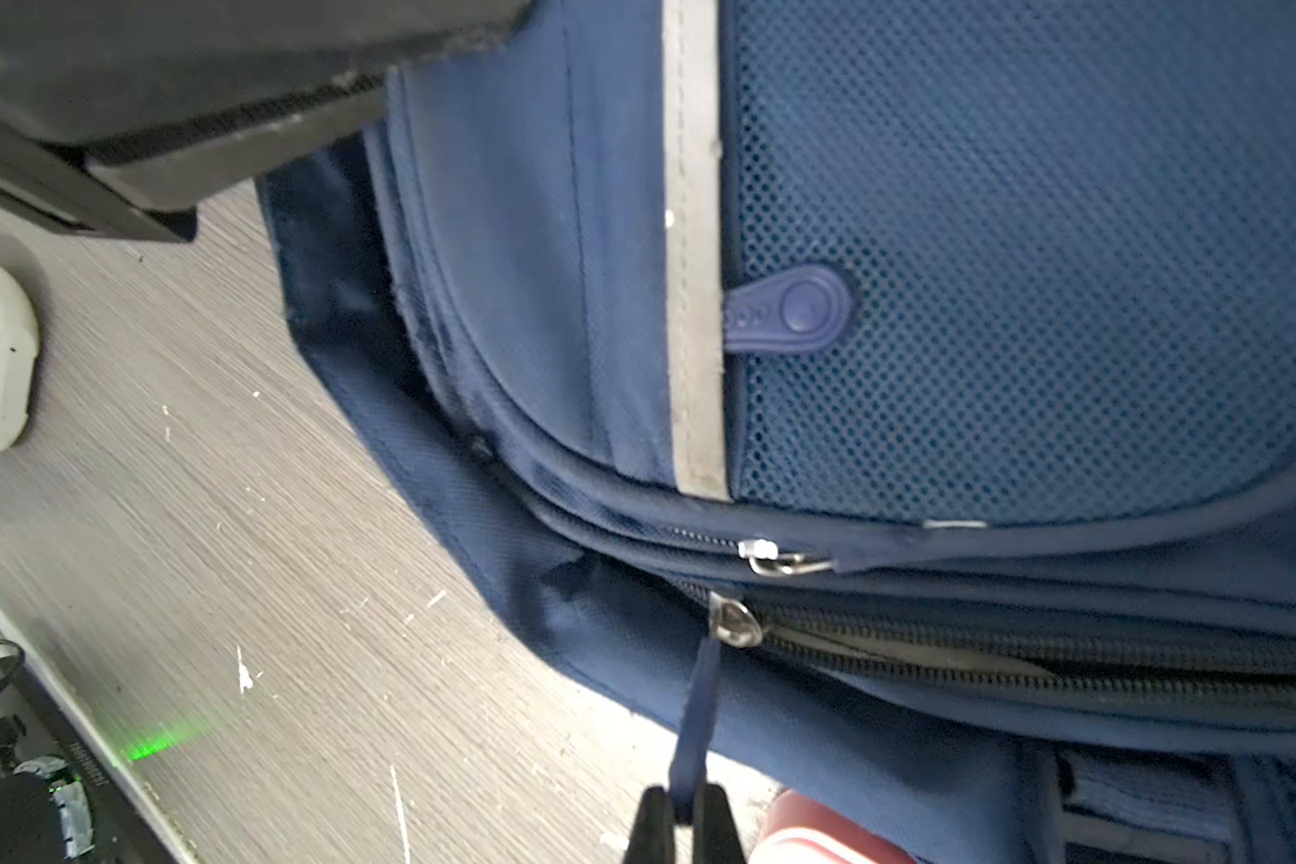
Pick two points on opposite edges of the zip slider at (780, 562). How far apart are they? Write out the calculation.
True span ≈ 1.6 cm
Opposite edges: (738, 549), (813, 573)
Span in pixels = sqrt((813 - 738)^2 + (573 - 549)^2) = 79 px
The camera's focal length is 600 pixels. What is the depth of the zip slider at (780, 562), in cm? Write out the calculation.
Distance = focal length * true span / span in pixels = 600 * 1.6 / 79 = 12.2 cm
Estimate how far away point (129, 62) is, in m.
0.073
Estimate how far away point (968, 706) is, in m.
0.122
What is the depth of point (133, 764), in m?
0.325
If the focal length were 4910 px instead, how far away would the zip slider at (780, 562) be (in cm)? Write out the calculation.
Distance = focal length * true span / span in pixels = 4910 * 1.6 / 79 = 99.4 cm
